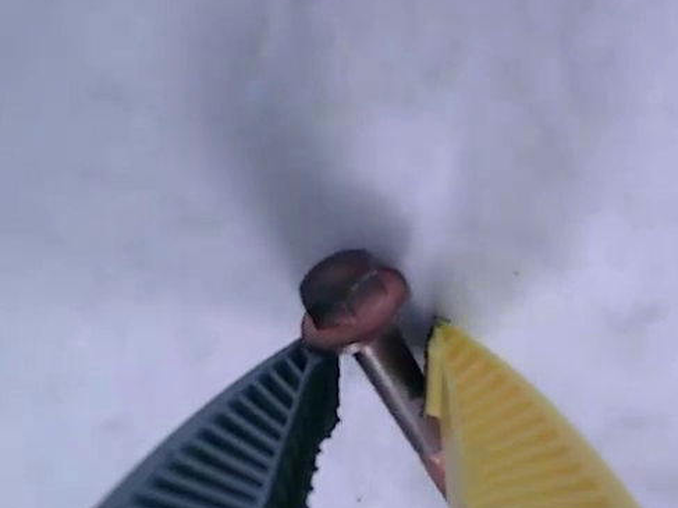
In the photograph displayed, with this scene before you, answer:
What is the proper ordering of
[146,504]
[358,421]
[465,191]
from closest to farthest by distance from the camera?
1. [146,504]
2. [465,191]
3. [358,421]

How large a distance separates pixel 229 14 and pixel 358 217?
0.042 meters

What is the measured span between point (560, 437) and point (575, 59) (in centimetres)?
5.9

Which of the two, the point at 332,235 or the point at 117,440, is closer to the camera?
the point at 332,235

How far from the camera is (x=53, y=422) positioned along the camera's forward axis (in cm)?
16.0

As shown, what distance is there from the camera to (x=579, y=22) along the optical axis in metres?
0.096

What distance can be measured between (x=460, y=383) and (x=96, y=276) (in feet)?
0.260

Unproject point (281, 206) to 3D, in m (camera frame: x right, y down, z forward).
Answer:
(-0.011, -0.009, 0.121)

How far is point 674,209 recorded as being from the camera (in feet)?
0.354

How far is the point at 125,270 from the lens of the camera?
0.439 ft

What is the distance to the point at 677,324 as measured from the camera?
0.119 meters

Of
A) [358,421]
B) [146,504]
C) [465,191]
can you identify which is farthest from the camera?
[358,421]

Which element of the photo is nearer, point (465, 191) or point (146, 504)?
point (146, 504)

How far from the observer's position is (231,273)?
0.130 m

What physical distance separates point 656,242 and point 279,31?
7.7 centimetres

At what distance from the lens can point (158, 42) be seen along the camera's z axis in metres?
0.109

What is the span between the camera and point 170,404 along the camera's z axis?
15.0 cm

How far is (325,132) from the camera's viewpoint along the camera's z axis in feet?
0.367

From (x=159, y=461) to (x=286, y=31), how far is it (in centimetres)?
6.9

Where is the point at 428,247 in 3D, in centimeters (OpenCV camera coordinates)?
(1.7, -0.1, 11.9)

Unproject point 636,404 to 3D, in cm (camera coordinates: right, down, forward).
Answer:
(6.2, 3.1, 12.9)

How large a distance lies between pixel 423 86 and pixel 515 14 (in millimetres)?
18

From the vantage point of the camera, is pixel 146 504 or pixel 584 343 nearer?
pixel 146 504
